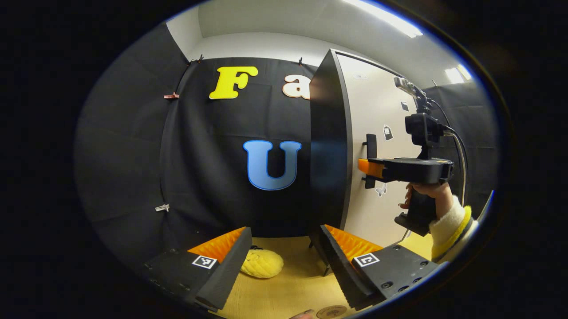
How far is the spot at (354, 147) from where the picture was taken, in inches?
12.9 in
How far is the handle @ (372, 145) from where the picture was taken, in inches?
11.8 in
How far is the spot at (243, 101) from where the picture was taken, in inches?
29.2 in
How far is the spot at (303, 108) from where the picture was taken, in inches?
32.6 in
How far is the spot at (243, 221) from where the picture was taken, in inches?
28.8 in
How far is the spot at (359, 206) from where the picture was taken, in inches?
13.1 in
